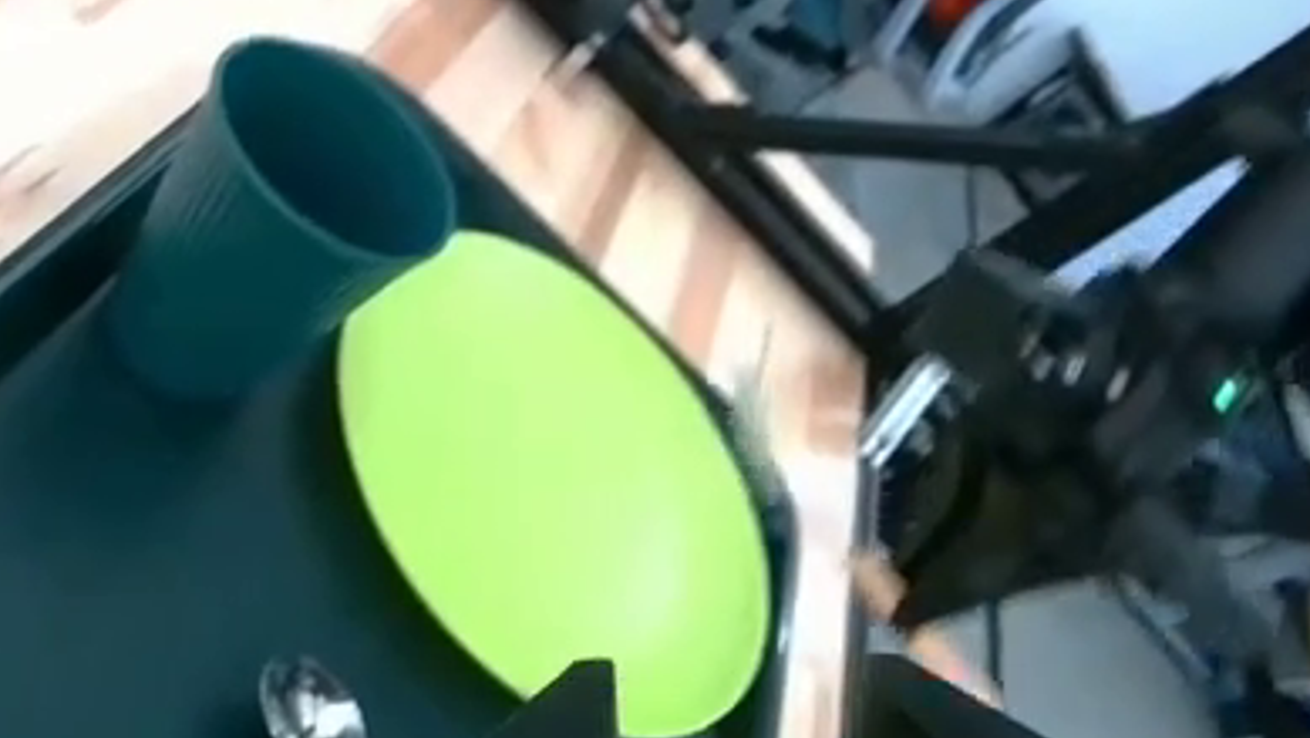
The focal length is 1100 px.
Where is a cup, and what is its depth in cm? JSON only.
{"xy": [234, 240], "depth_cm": 31.1}
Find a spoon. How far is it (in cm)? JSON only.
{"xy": [308, 705], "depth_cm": 34.7}
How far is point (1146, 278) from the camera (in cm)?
36.4
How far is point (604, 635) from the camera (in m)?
0.475
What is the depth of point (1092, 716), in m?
3.487
